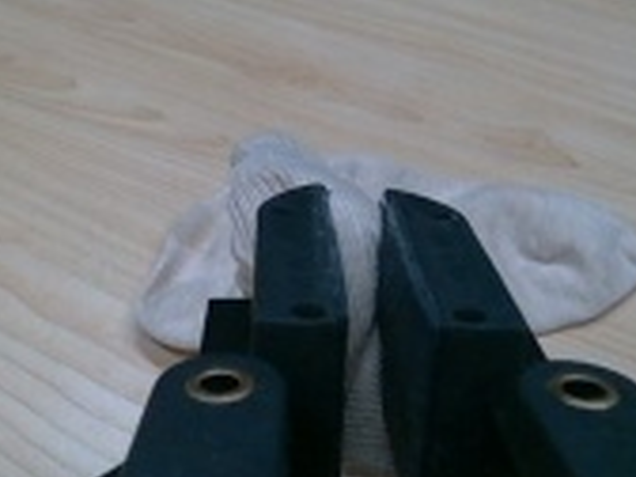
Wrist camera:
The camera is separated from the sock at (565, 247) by 28.3 centimetres.
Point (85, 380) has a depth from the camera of 24.9 centimetres.
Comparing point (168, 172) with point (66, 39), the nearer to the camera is point (168, 172).
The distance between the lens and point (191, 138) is 34.2 centimetres.
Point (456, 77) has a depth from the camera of 38.3 centimetres.
